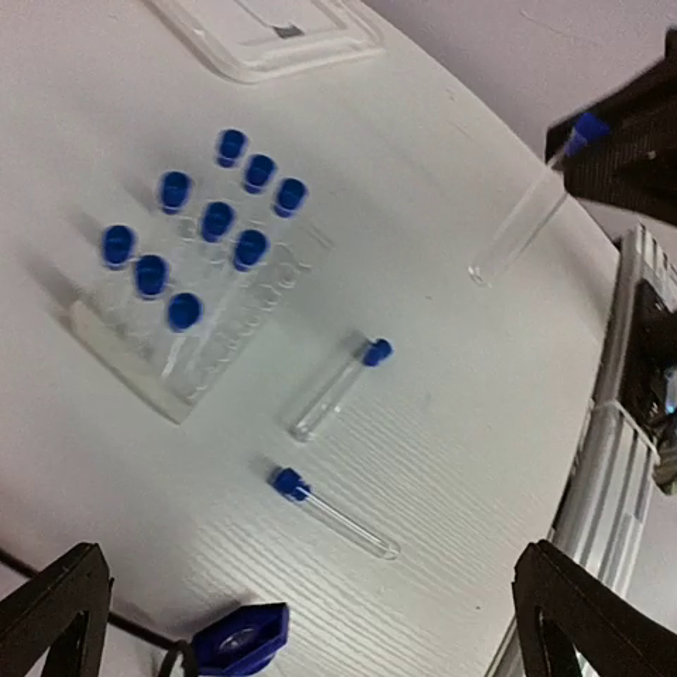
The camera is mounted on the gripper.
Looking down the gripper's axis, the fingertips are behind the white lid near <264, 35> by 39.9 cm.
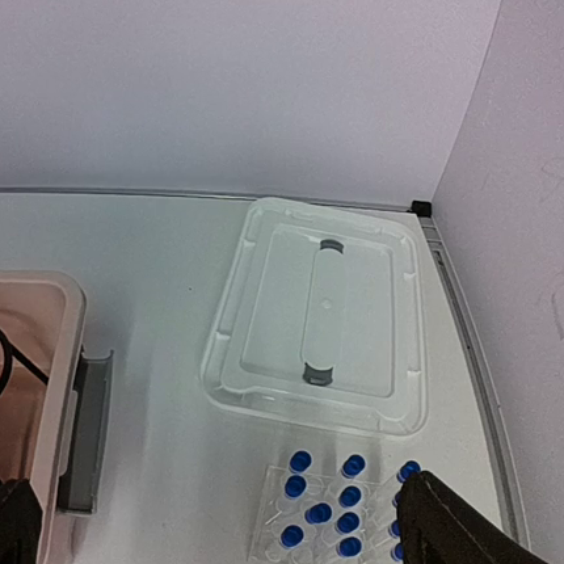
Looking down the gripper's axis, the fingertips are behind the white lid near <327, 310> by 34.2 cm.
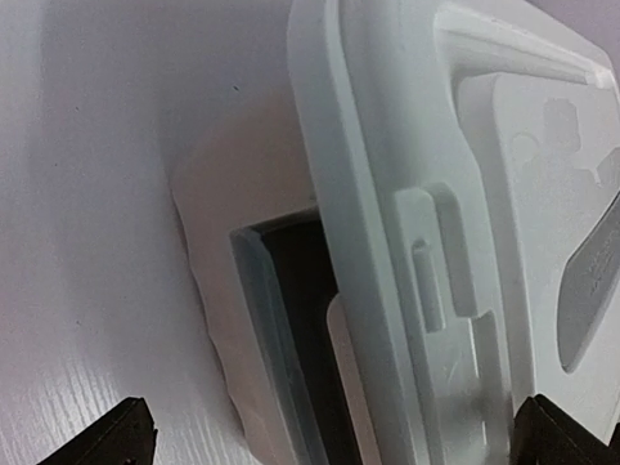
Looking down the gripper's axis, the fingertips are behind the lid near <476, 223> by 0.7 cm.
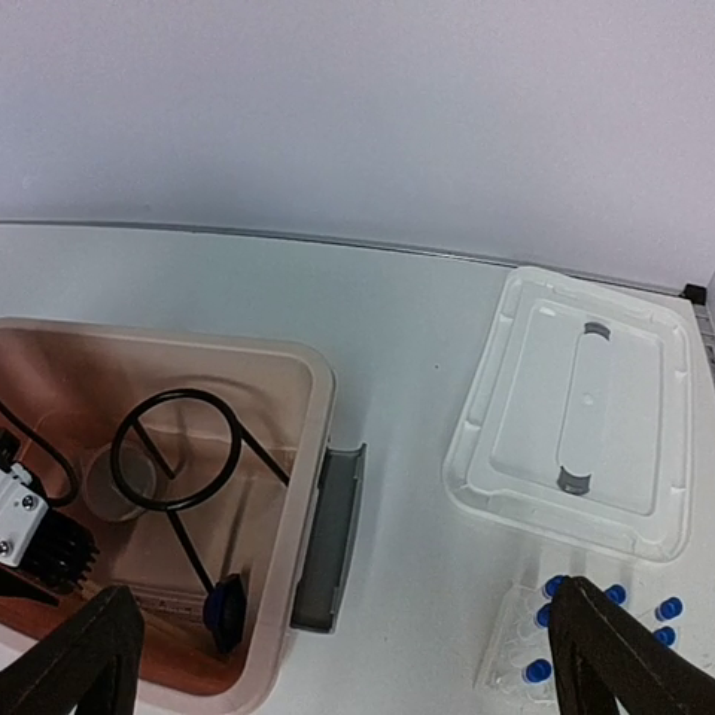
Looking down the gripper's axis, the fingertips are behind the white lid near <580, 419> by 29.2 cm.
